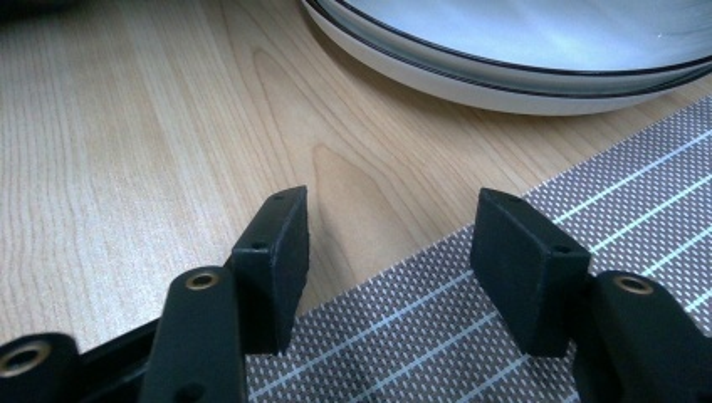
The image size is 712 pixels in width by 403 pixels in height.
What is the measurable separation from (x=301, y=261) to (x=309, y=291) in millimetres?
22

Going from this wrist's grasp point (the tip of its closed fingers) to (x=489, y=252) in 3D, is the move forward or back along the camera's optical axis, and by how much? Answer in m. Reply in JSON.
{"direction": "back", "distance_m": 0.028}

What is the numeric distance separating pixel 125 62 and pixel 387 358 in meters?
0.154

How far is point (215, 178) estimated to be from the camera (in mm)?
122

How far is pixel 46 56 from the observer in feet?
0.500

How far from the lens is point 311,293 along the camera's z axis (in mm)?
103

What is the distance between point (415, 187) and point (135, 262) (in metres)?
0.089

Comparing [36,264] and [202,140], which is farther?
[202,140]

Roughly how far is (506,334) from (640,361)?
5.2 centimetres

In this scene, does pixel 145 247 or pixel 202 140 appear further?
pixel 202 140

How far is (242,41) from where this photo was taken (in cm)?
15.9

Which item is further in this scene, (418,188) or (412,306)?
(418,188)

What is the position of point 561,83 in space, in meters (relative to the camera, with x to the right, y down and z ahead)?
(0.055, -0.032, 0.097)

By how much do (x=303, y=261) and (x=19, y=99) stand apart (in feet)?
0.448

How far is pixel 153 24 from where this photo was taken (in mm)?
164

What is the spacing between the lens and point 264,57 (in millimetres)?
153

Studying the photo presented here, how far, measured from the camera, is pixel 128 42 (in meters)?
0.157

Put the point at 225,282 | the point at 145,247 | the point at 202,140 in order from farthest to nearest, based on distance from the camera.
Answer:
the point at 202,140
the point at 145,247
the point at 225,282

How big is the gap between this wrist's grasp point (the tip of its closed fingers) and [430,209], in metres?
0.017

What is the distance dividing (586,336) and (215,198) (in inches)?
4.13

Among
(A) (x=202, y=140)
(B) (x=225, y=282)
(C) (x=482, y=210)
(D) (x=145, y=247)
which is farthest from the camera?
(A) (x=202, y=140)

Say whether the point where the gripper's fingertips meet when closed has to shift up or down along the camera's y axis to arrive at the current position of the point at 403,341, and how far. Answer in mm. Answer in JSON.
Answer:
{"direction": "down", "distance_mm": 31}

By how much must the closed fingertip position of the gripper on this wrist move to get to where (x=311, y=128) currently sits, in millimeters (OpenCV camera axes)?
(-25, -33, 22)

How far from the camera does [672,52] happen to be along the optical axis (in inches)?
4.89

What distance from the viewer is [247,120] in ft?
0.445

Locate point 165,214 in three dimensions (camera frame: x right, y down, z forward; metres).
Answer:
(-0.060, 0.004, 0.115)

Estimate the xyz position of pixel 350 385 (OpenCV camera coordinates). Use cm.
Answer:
(-0.1, 4.6, 9.1)
